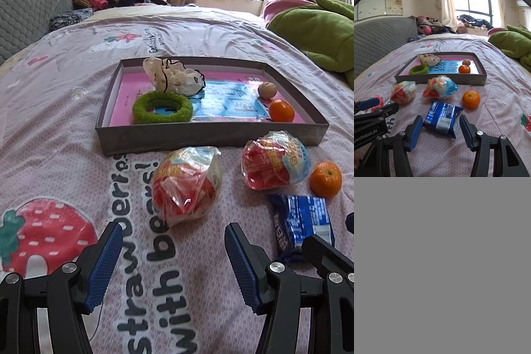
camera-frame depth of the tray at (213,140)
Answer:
I'd estimate 23.0 centimeters.
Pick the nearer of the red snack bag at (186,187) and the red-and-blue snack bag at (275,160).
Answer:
The red snack bag is closer.
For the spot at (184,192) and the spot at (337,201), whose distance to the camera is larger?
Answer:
The farther one is the spot at (337,201).
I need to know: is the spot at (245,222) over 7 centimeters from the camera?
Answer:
Yes
